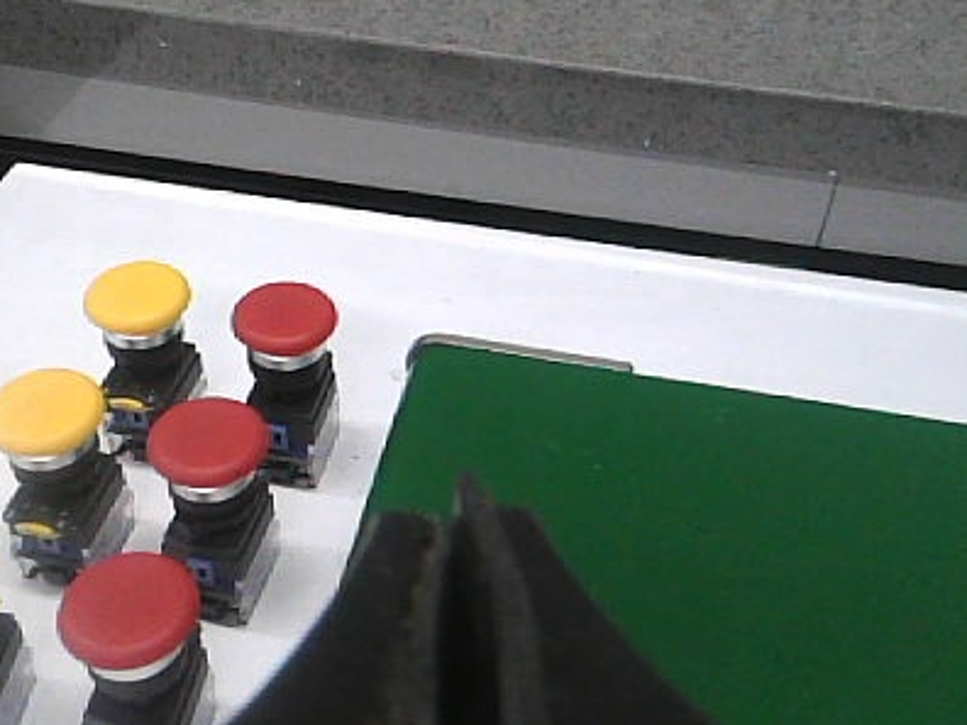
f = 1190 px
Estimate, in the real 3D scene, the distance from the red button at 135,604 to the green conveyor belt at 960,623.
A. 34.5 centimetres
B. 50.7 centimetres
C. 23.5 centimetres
C
